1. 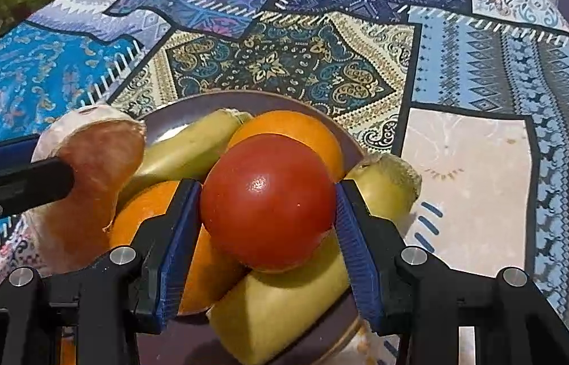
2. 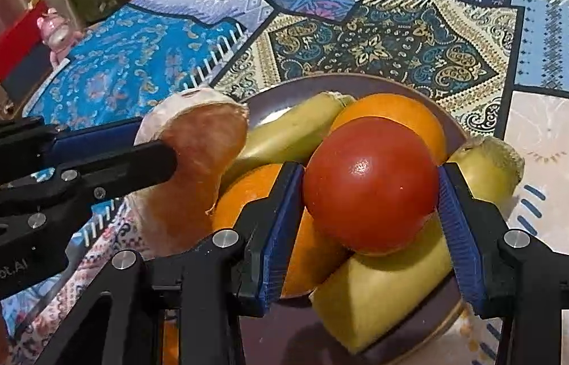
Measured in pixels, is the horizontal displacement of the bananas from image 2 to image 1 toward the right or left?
Left
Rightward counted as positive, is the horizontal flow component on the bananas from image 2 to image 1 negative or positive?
Negative
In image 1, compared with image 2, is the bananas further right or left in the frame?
Left
